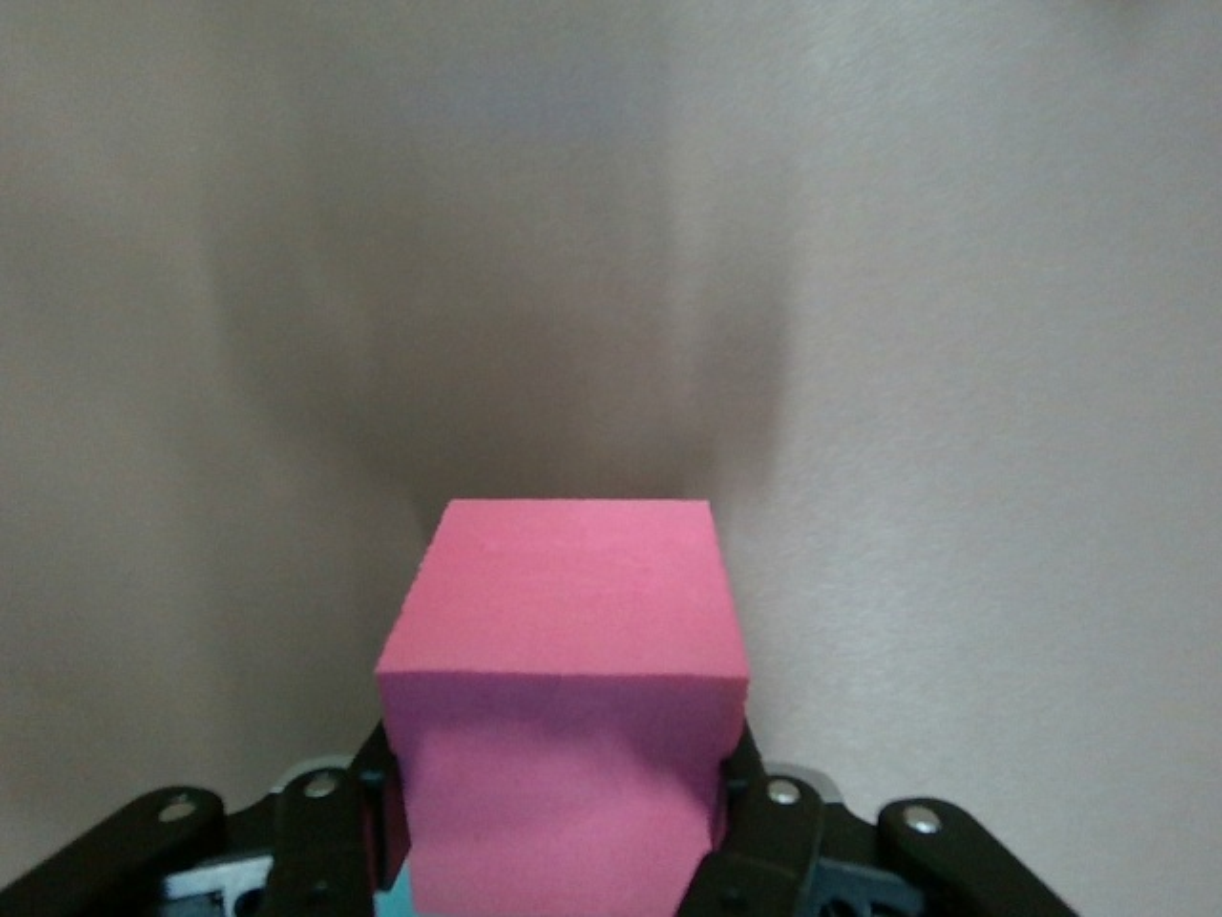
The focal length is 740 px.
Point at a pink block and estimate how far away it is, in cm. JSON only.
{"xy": [562, 667], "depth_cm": 11.5}
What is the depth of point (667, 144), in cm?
17.3
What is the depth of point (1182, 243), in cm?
16.6
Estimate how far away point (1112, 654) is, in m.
0.193
